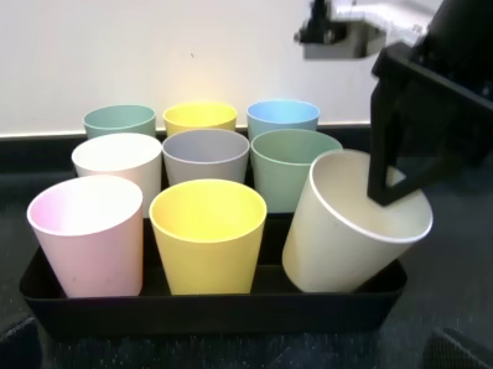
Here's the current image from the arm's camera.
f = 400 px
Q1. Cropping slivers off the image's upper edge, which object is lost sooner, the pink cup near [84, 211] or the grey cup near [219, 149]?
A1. the grey cup

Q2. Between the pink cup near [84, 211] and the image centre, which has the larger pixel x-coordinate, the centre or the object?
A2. the centre

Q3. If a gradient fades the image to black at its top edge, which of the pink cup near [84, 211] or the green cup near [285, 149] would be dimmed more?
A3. the green cup

